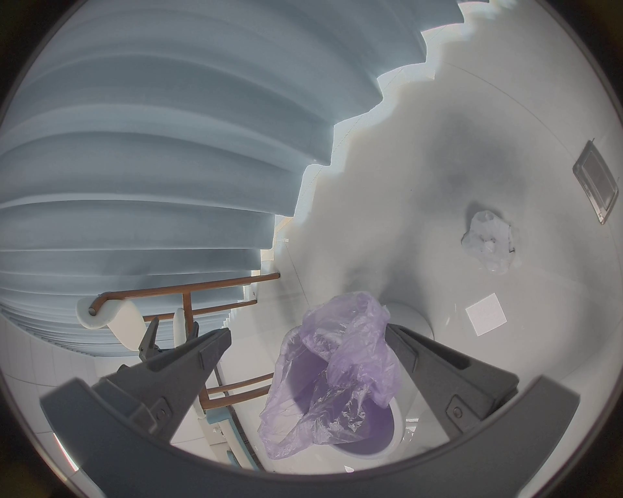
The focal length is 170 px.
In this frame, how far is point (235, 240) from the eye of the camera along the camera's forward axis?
0.587 m

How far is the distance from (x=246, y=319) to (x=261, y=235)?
0.720 meters

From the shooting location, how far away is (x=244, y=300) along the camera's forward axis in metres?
0.995

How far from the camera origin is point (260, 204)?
0.483m

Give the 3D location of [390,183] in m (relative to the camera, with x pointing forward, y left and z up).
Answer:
(0.339, -0.180, 0.149)

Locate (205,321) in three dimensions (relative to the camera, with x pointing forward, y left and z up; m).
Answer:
(1.333, 0.964, -0.668)

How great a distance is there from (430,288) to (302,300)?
16.51 inches

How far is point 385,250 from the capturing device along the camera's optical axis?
0.358 m

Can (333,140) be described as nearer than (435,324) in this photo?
No

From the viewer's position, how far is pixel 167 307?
0.708m

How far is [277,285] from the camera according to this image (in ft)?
2.381

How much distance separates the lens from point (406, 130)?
0.292 m

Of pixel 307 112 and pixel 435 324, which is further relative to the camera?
pixel 307 112

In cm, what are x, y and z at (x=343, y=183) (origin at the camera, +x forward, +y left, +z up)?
(44.1, -9.4, 18.2)

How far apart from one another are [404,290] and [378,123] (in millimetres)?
407

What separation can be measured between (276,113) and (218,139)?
0.493 feet

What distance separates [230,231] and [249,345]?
910 millimetres

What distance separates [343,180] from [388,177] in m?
0.135

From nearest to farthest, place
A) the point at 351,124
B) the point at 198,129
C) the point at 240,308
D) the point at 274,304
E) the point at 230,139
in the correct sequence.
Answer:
the point at 198,129 < the point at 230,139 < the point at 351,124 < the point at 274,304 < the point at 240,308

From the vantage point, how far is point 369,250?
1.275ft

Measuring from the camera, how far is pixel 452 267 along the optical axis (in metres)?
0.251

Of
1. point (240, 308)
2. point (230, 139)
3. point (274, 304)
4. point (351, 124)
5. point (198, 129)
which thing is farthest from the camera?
point (240, 308)

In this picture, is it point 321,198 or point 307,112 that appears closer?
point 307,112
